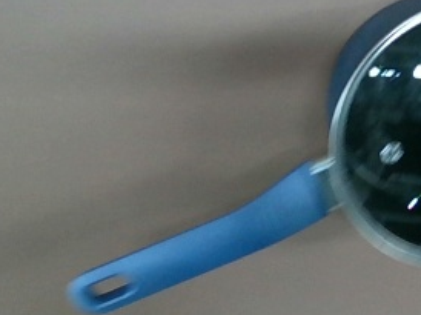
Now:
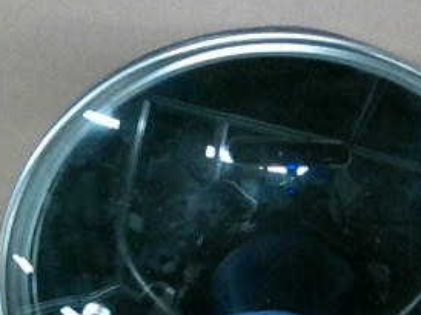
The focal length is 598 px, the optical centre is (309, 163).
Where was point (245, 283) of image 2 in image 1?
out of view
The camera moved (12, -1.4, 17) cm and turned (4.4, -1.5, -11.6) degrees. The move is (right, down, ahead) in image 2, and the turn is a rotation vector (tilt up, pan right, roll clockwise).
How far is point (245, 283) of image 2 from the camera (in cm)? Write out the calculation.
Match in image 1: out of view, so can't triangulate
Depth by eye ≈ 17.9 cm
